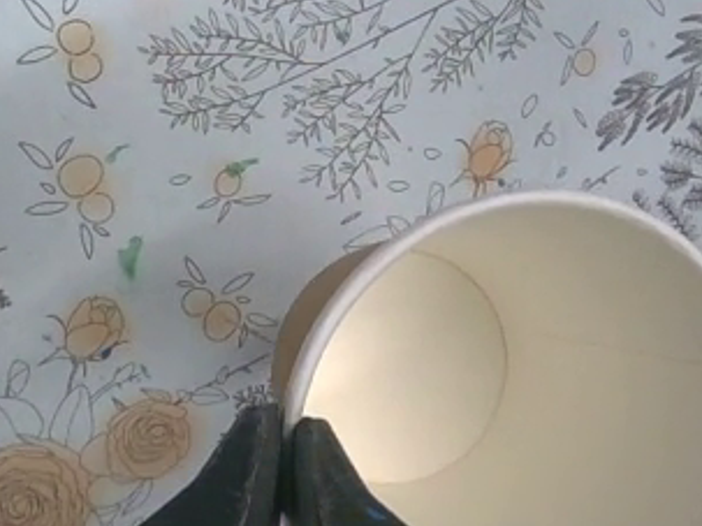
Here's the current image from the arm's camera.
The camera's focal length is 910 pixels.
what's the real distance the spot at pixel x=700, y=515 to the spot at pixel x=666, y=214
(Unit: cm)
19.9

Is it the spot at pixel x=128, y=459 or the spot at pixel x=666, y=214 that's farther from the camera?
spot at pixel x=666, y=214

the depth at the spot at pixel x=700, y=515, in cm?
16.7

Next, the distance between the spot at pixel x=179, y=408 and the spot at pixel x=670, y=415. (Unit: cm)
15.2

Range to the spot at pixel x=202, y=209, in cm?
26.7

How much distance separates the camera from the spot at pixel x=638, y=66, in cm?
32.8

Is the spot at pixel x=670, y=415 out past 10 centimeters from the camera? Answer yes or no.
Yes.

